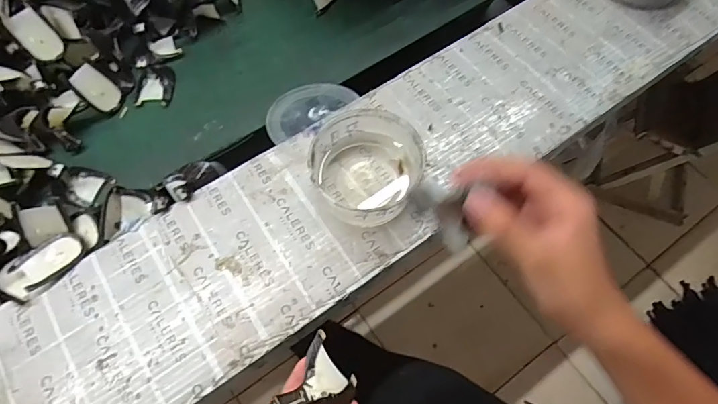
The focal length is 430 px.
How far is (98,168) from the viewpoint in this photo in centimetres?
53.3

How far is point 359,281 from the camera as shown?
0.454 meters

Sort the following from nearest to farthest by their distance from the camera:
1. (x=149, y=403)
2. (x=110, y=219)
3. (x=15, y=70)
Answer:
1. (x=149, y=403)
2. (x=110, y=219)
3. (x=15, y=70)

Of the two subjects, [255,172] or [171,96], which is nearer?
[255,172]

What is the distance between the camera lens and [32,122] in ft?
1.688

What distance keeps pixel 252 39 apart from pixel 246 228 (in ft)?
1.008

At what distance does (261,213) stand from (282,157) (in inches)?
2.94

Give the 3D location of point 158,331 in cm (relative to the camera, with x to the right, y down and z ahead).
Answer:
(-19.8, 12.8, 42.9)

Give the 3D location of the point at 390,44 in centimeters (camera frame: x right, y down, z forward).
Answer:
(4.5, -22.2, 61.3)

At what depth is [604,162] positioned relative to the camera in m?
1.409

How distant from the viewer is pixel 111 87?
1.836 feet

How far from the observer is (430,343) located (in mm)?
1250

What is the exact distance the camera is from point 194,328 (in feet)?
1.409

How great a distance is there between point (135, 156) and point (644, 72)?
0.663 meters

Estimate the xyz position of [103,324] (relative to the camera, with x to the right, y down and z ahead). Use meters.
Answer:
(-0.255, 0.122, 0.433)

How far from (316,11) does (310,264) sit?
38.4 cm

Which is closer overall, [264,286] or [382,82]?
[264,286]

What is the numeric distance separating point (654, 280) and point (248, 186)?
4.426 feet

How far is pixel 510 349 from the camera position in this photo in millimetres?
1140

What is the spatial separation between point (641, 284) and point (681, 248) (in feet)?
0.790

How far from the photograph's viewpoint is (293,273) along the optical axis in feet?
1.483

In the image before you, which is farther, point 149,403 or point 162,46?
point 162,46

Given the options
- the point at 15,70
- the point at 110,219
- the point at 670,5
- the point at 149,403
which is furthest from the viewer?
the point at 670,5
